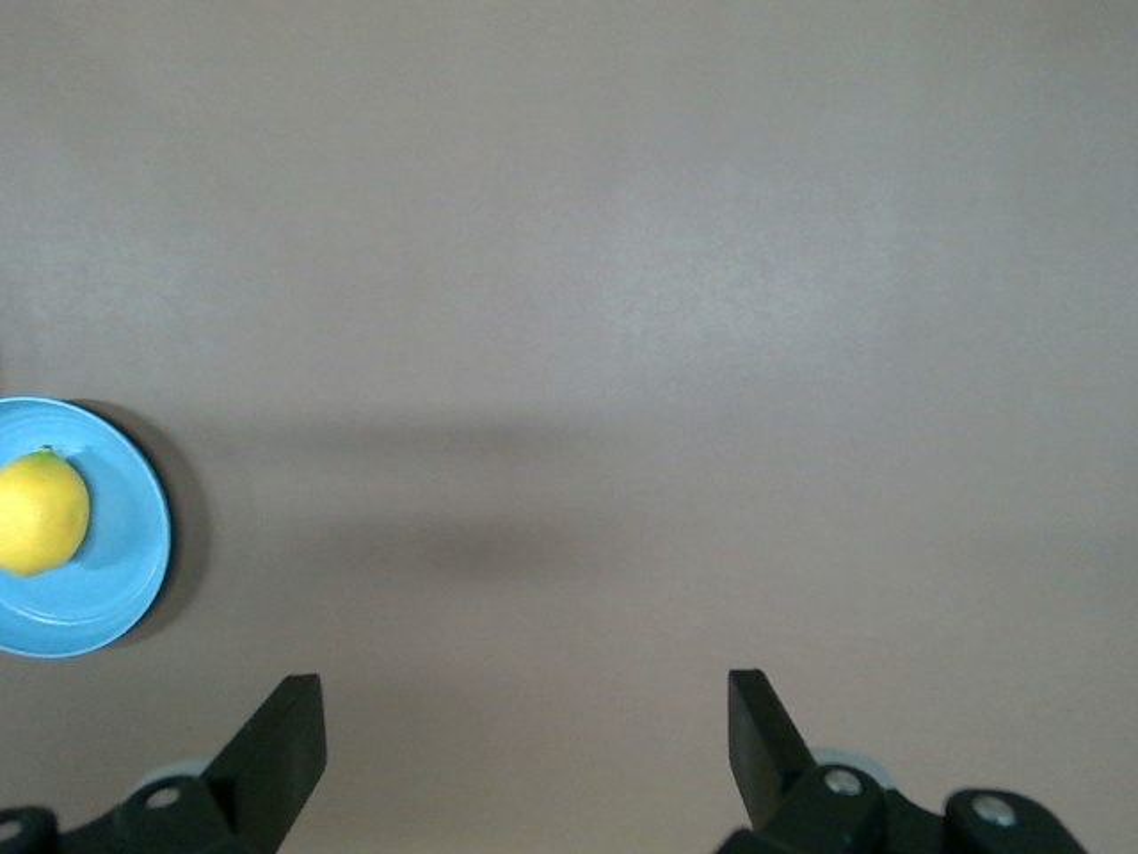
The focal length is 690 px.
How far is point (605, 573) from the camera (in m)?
0.52
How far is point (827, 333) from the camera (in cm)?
49.4
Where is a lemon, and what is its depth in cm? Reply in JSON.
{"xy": [41, 511], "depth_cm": 47.4}
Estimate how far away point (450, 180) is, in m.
0.49
